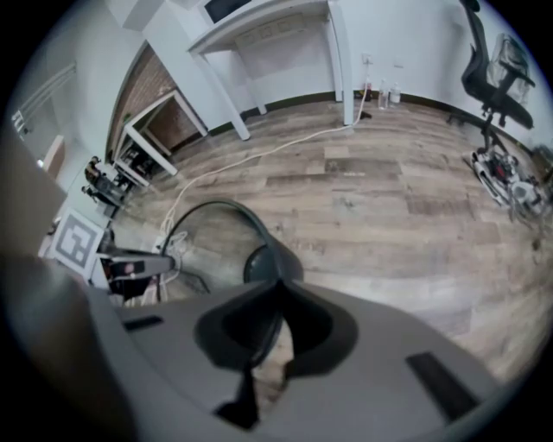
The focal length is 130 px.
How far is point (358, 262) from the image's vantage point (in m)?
0.333

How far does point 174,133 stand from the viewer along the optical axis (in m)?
1.474

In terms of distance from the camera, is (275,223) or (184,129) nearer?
(275,223)

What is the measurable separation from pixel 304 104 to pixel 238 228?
1.284 m

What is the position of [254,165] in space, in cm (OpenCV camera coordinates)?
(-14.5, -30.1, 70.7)

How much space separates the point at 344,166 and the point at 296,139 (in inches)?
14.37

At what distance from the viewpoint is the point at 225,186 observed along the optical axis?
27.48 inches

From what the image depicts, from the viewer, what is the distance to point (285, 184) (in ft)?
1.832

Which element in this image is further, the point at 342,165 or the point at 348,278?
the point at 342,165

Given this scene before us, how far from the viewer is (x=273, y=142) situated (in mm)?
766

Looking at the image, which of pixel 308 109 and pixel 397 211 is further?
pixel 308 109

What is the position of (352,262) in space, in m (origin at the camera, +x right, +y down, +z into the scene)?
(0.212, 0.133, 0.339)

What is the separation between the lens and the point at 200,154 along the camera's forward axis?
1.140 meters

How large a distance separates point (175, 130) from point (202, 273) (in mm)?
2216

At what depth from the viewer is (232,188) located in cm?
66.4

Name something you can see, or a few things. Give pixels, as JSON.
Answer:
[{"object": "wastebasket", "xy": [259, 260]}]

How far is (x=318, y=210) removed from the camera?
1.482 ft

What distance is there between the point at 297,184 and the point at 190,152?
1.598 metres
